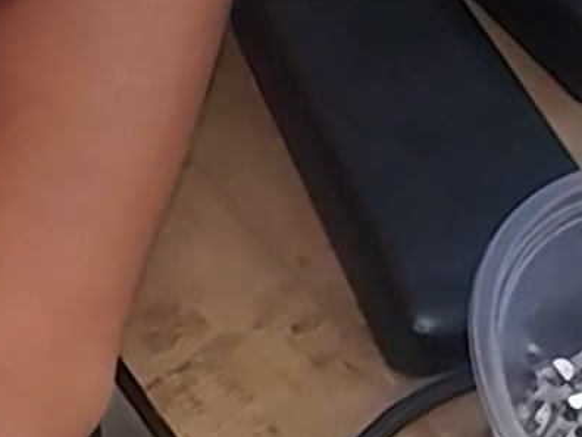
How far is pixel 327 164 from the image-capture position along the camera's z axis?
29.4 cm

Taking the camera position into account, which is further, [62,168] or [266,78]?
[266,78]

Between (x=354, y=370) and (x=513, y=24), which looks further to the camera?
(x=513, y=24)

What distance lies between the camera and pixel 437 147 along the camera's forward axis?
11.48 inches

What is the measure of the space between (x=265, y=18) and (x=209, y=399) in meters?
0.129

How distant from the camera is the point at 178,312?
10.73 inches

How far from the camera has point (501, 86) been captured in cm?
31.1

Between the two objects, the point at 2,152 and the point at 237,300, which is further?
the point at 237,300

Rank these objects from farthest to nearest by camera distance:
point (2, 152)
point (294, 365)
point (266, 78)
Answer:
point (266, 78)
point (294, 365)
point (2, 152)

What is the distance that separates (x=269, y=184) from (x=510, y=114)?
7.5 centimetres

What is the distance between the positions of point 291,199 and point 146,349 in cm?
6.6

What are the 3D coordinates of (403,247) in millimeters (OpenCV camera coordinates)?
(29, 8, 265)

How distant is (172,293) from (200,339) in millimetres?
16

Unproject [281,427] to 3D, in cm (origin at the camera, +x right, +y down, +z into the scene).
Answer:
(-0.2, 5.1, 25.5)

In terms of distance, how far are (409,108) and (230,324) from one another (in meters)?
0.084

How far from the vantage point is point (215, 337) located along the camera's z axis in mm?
269

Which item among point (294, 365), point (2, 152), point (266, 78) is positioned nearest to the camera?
point (2, 152)

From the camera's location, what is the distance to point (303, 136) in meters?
0.307

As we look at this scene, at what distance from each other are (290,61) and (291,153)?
0.094 ft

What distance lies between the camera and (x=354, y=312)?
10.98 inches

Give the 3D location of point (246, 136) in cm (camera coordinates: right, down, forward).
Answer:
(-1.4, -2.6, 32.5)

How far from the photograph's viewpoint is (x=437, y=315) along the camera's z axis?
254 mm

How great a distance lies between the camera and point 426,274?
0.261 metres
